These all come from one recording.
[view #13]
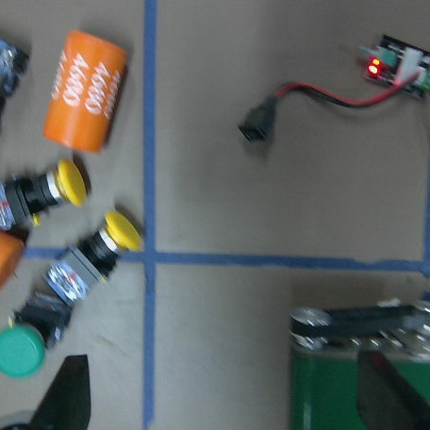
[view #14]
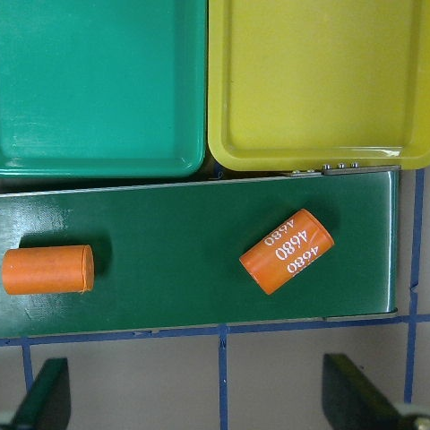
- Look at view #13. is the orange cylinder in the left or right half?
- left
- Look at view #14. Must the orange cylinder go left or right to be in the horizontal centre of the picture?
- left
